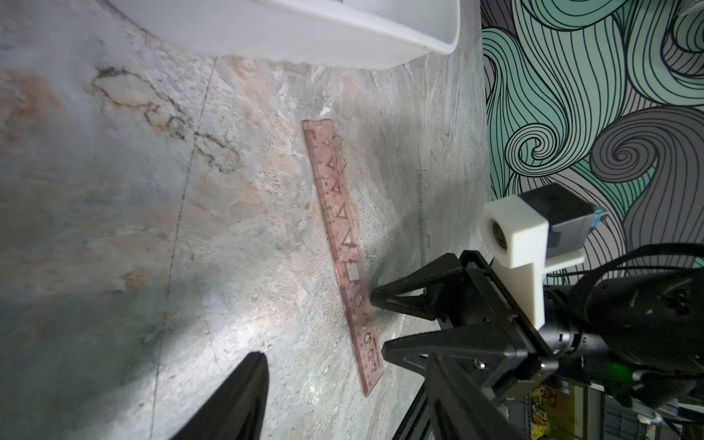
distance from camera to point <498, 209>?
Point <498, 209> sits 0.154 meters from the camera.

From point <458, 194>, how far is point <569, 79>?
In the real scene, point <458, 194> and point <569, 79> are separated by 0.387 meters, point to point.

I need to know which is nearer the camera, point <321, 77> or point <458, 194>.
Between point <321, 77> and point <458, 194>, the lens is nearest to point <321, 77>.

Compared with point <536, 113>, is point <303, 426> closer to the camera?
yes

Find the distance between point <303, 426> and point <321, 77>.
From point <303, 426> to point <321, 77> it is 0.221 meters.

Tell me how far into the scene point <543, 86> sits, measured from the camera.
Point <543, 86> lies at roughly 0.542 meters from the camera.

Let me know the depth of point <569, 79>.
Measured from the camera, point <569, 79> is 0.518 meters away.

